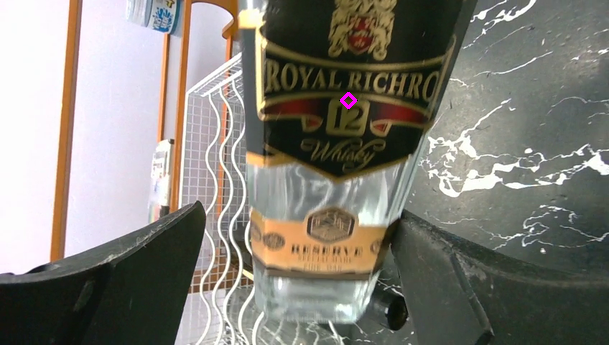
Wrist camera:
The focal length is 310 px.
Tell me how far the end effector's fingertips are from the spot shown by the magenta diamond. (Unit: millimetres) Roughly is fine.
About 75 millimeters.
